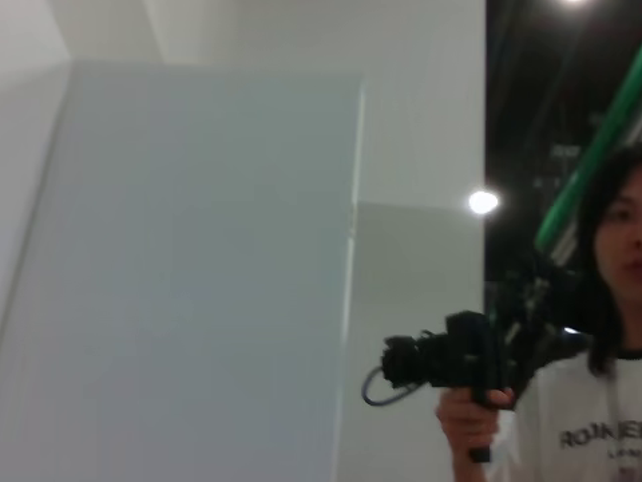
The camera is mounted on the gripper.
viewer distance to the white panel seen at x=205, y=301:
35.9 inches
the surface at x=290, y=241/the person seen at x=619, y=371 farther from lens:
the person seen at x=619, y=371
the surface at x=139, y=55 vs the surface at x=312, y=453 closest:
the surface at x=312, y=453
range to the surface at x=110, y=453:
33.2 inches
